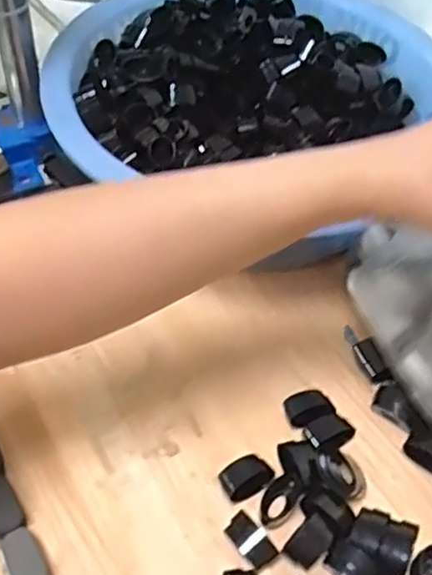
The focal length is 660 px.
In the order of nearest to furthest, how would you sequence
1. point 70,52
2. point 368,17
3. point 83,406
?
1. point 83,406
2. point 70,52
3. point 368,17

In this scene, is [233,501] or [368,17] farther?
[368,17]

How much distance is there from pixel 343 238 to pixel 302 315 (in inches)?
2.85

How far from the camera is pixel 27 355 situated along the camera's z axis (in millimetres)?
315

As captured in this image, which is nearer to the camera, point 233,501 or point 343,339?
point 233,501

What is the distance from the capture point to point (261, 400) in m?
0.462

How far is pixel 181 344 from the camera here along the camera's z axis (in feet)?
1.597

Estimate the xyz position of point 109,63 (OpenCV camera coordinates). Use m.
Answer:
(-0.093, -0.197, 0.578)

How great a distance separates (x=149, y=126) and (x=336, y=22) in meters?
0.275

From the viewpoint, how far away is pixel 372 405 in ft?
1.525

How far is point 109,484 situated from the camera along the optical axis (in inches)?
16.57

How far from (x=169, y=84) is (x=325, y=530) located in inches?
15.74

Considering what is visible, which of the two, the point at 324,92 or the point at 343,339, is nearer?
the point at 343,339

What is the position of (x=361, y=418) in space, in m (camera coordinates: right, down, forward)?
(0.102, 0.092, 0.458)

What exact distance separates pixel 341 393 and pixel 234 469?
10.1cm

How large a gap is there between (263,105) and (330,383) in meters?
0.281

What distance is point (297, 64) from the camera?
0.602 meters

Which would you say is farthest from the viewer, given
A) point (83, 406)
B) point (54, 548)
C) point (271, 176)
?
point (83, 406)

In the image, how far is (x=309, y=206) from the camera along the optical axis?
308 mm

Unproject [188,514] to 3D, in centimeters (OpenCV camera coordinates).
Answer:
(-1.7, 14.3, 41.1)

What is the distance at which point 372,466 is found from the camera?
0.436 meters

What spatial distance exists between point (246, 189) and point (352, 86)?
1.077ft

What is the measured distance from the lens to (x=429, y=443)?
449mm
